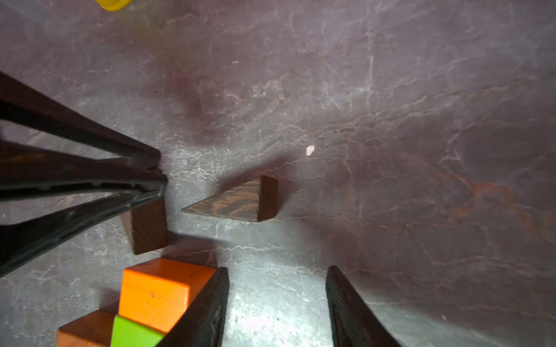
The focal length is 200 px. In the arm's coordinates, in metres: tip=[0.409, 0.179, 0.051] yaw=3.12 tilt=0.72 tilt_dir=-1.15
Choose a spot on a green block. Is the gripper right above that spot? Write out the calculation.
Green block: at (132, 334)
Spot straight below the gripper: (296, 261)
Error right in the image ≈ -0.105 m
Error up in the image ≈ -0.046 m
Image right, in the arm's axes = (cos(yaw), sin(yaw)) = (cos(3.12), sin(3.12)) = (-1.000, 0.022)
Image up, in the arm's axes = (-sin(yaw), cos(yaw)) = (-0.022, -1.000)
Move = error right * image right + error up * image up = -0.105 * (-1.000, 0.022) + (-0.046) * (-0.022, -1.000) = (0.106, 0.044) m
New position = tip + move = (0.409, 0.179) + (0.106, 0.044) = (0.515, 0.223) m
Length of the move = sqrt(0.106^2 + 0.044^2) = 0.115 m
Lined up (within 0.02 m)? 0.115 >= 0.02, so no
